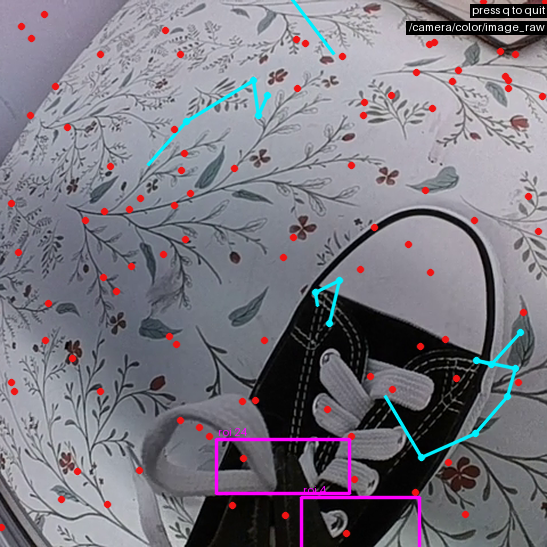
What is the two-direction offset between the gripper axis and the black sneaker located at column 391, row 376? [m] 0.040 to the right, 0.004 up
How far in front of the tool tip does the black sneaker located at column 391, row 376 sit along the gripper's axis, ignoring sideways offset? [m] 0.032
